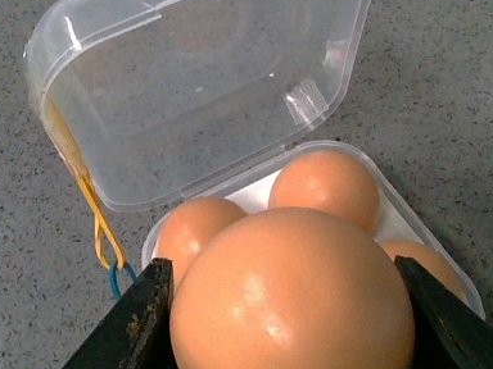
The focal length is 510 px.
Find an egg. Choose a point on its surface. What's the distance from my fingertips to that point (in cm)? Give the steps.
Where the fingertips would meet: pixel (269, 275), depth: about 10.0 cm
Egg: pixel (293, 320), depth: about 7.6 cm
Ahead = object depth - fingertip depth = 7.6 - 10.0 = -2.4 cm
Right of the fingertips: about 0.2 cm
Down from the fingertips: about 0.1 cm
Total distance = sqrt(ahead^2 + right^2 + down^2) = sqrt((-2.4)^2 + 0.2^2 + 0.1^2) = 2.4 cm
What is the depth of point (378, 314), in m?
0.077
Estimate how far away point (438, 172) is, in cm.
24.7
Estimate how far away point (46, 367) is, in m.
0.213
